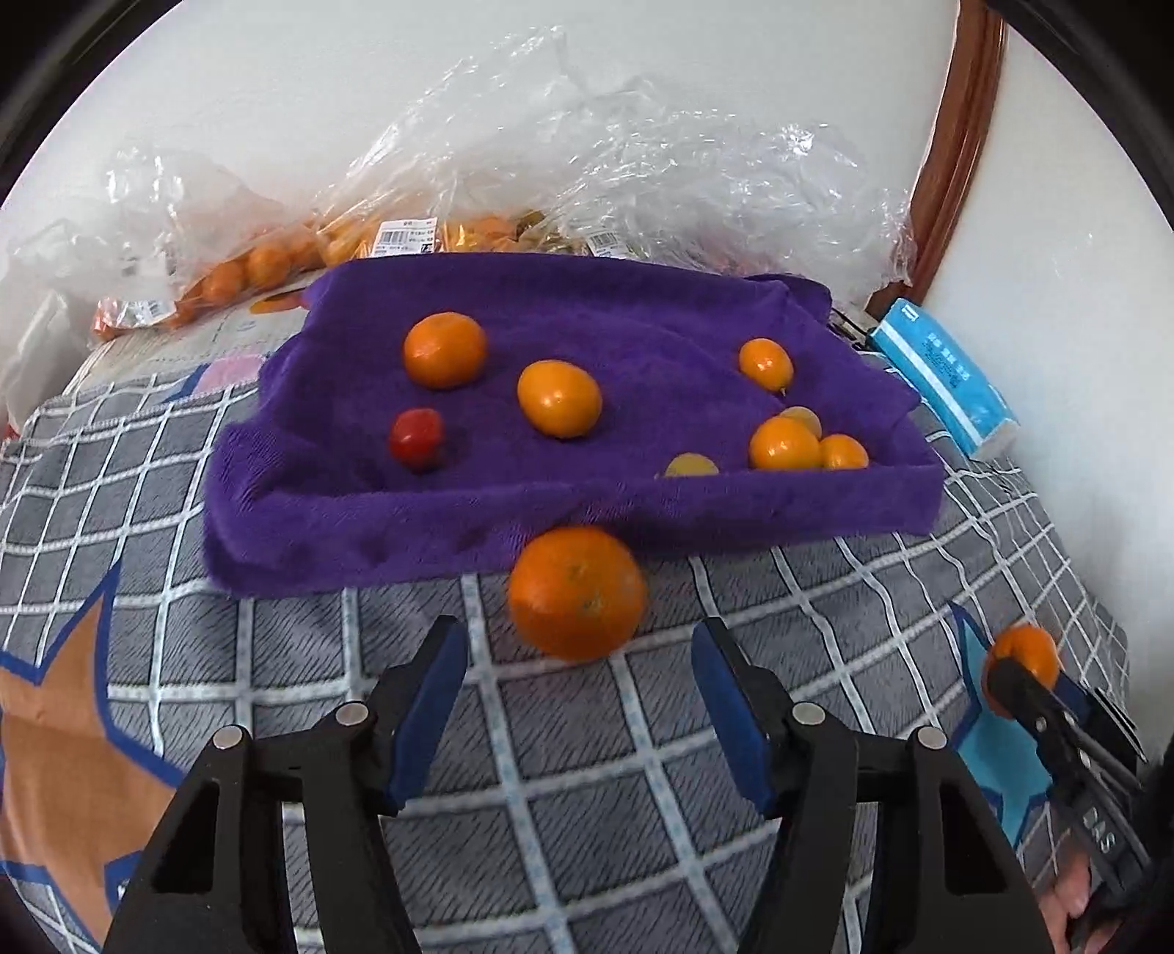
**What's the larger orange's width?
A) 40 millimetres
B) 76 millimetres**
A

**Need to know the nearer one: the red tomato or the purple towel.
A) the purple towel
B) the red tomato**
A

